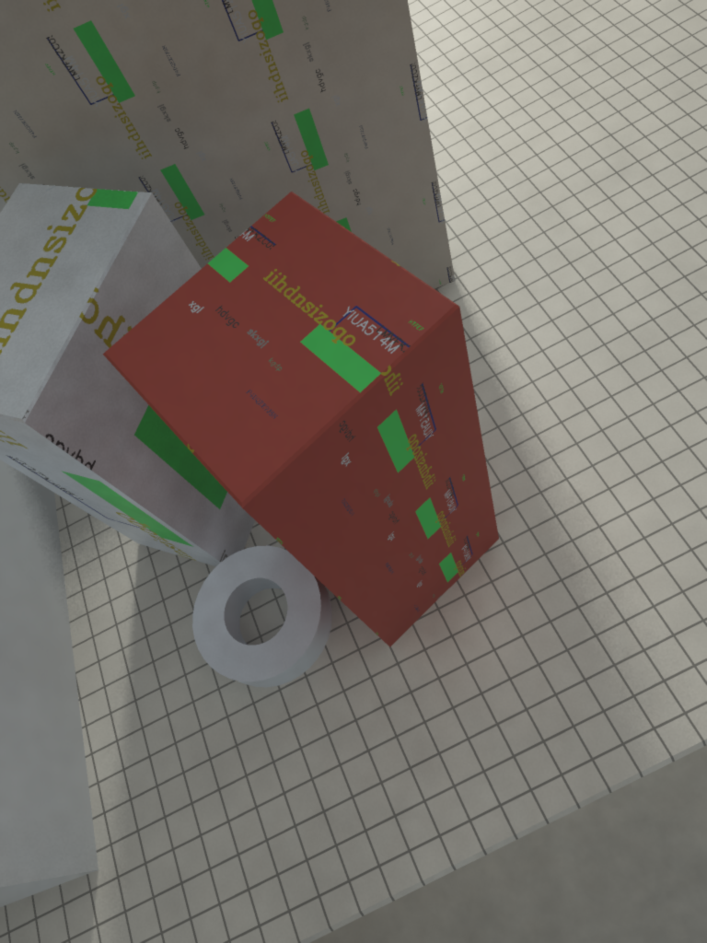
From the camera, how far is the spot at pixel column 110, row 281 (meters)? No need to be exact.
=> 0.23 metres
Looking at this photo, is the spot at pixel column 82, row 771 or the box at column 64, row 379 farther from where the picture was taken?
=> The spot at pixel column 82, row 771
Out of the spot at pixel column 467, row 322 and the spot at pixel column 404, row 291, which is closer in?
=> The spot at pixel column 404, row 291
